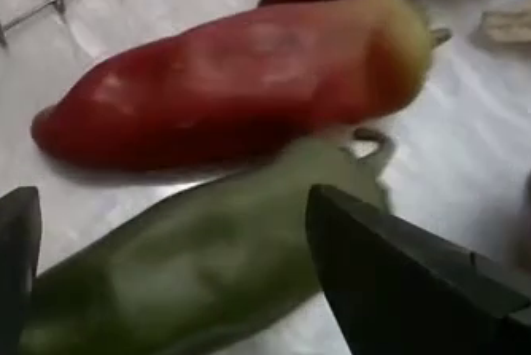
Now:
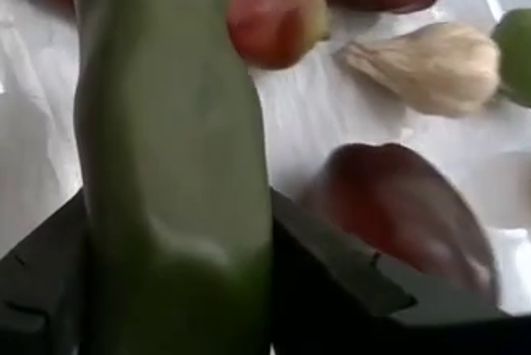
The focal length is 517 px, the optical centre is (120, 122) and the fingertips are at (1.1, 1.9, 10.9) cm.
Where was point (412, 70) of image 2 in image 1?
out of view
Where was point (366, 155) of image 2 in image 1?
out of view
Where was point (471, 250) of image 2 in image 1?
out of view
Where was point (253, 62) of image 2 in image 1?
[366, 116]
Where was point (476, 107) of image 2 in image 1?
out of view
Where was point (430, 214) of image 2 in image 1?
out of view
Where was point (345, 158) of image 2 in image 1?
out of view
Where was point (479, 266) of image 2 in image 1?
out of view
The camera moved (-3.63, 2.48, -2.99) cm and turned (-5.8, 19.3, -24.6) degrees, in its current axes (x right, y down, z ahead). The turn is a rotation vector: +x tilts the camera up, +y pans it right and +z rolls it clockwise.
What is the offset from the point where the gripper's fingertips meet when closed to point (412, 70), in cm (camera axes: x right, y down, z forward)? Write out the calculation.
Same point in image 1: out of view, so can't triangulate
Depth by eye ≈ 23.6 cm
Right of the camera = (x - centre x) * depth / focal length = (412 - 120) * 23.6 / 517 = 13.3 cm
Down from the camera = (y - centre y) * depth / focal length = (70 - 122) * 23.6 / 517 = -2.4 cm
From the fingertips = (right, down, depth) - fingertips = (13.3, -2.4, 23.6) - (1.1, 1.9, 10.9) = (12.2, -4.3, 12.7) cm
Between the fingers? no
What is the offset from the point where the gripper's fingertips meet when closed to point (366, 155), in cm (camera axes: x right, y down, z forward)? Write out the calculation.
Same point in image 1: out of view, so can't triangulate
Depth by eye ≈ 20.0 cm
Right of the camera = (x - centre x) * depth / focal length = (366 - 120) * 20.0 / 517 = 9.5 cm
Down from the camera = (y - centre y) * depth / focal length = (155 - 122) * 20.0 / 517 = 1.3 cm
From the fingertips = (right, down, depth) - fingertips = (9.5, 1.3, 20.0) - (1.1, 1.9, 10.9) = (8.4, -0.6, 9.1) cm
Between the fingers? no
